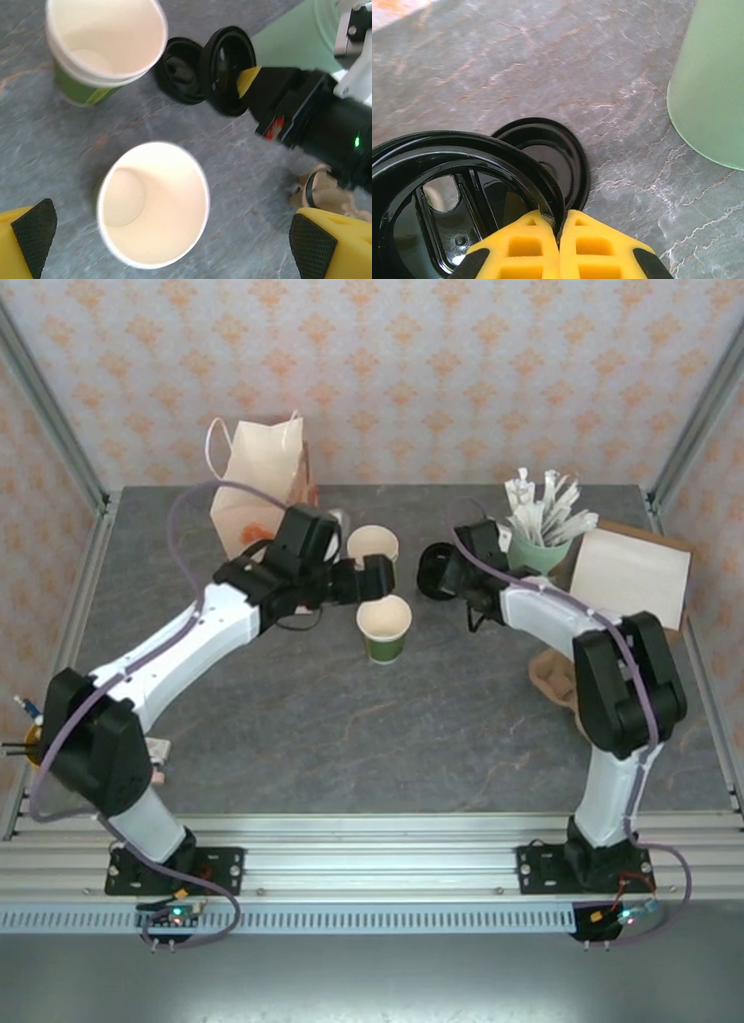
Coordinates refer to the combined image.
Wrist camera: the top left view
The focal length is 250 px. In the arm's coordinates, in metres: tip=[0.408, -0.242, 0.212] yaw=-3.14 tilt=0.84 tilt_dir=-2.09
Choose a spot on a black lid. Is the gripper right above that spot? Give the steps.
Black lid: pixel (227, 68)
Going straight down, the gripper lands at: (106, 206)
Gap right in the image ≈ 0.128 m
Gap up in the image ≈ 0.137 m
Image right, in the arm's axes = (cos(yaw), sin(yaw)) = (cos(-3.14), sin(-3.14)) = (-1.000, -0.002)
Image up, in the arm's axes = (-sin(yaw), cos(yaw)) = (0.002, -1.000)
Move = gap right * image right + gap up * image up = 0.128 * (-1.000, -0.002) + 0.137 * (0.002, -1.000) = (-0.128, -0.137) m
Target = tip + move = (0.408, -0.242) + (-0.128, -0.137) = (0.280, -0.379) m
Distance to move = sqrt((-0.128)^2 + (-0.137)^2) = 0.187 m
Lined up (within 0.02 m)? 0.187 >= 0.02, so no
